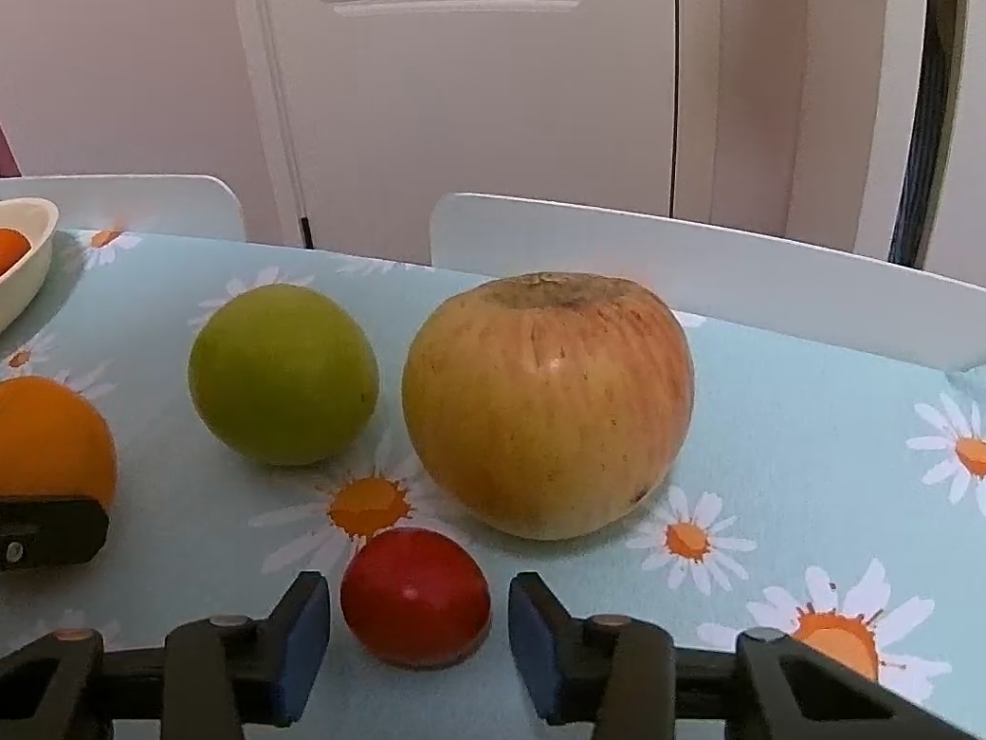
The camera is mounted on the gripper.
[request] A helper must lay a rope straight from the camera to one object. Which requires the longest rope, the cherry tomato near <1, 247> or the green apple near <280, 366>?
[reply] the cherry tomato
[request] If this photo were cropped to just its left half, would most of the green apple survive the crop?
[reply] yes
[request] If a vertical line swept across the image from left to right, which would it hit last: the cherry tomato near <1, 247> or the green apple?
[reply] the green apple
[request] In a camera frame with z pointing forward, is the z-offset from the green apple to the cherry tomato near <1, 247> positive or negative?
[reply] positive
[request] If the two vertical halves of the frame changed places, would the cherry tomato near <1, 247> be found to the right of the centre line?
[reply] yes
